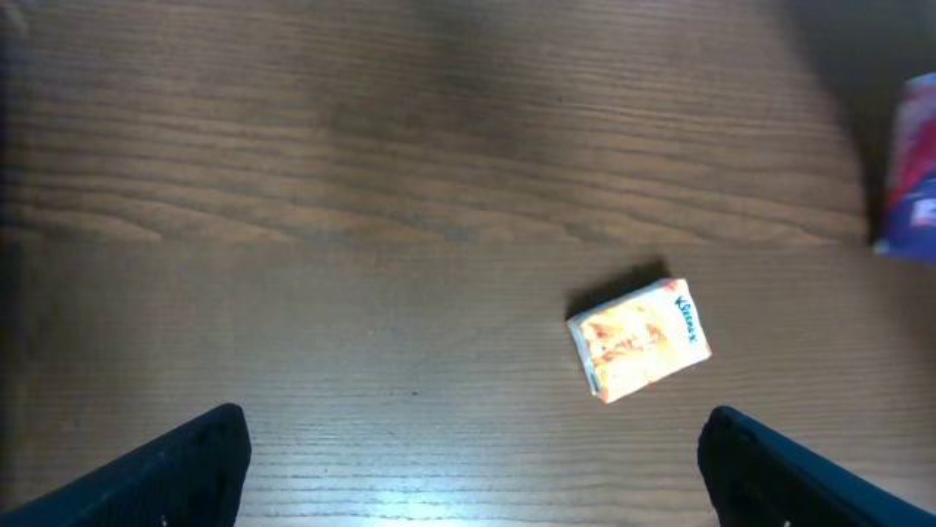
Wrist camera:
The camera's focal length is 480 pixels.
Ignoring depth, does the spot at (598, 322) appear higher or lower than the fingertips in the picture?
Higher.
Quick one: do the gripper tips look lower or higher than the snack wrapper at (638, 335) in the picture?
Lower.
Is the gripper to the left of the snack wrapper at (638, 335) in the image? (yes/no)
Yes.
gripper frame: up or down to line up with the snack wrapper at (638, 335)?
Down.
